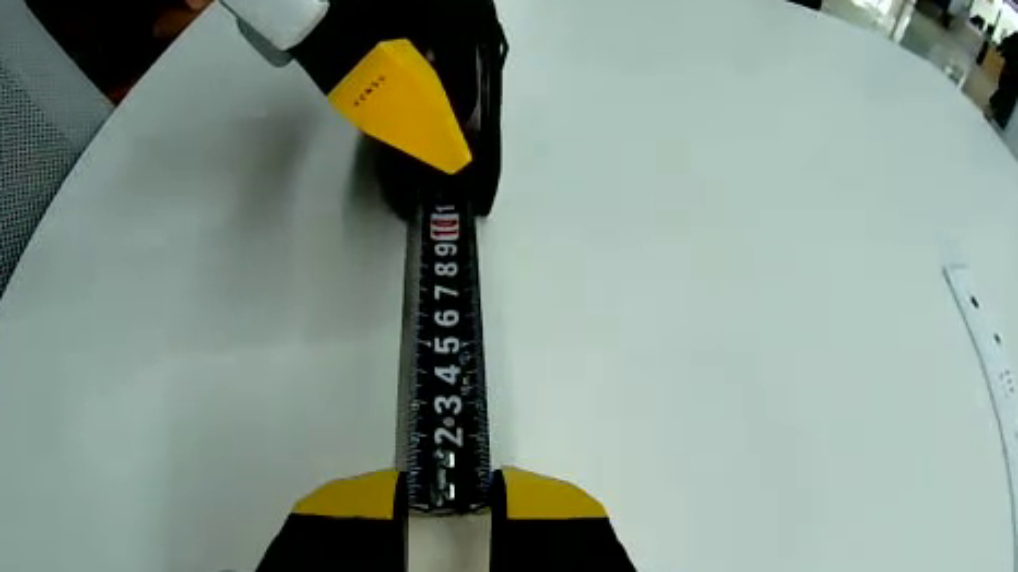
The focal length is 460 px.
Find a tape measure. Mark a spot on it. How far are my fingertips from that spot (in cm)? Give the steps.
Where the fingertips would meet: at (465, 453), depth ≈ 12.5 cm
Tape measure: at (442, 324), depth ≈ 13.6 cm
Ahead = object depth - fingertip depth = 13.6 - 12.5 = 1.1 cm
Right of the fingertips ≈ -0.7 cm
Down from the fingertips ≈ -3.8 cm
Distance = √(ahead² + right² + down²) = √(1.1² + (-0.7)² + (-3.8)²) = 4.0 cm
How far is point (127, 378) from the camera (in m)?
0.149
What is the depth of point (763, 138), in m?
0.234
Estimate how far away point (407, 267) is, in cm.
17.9
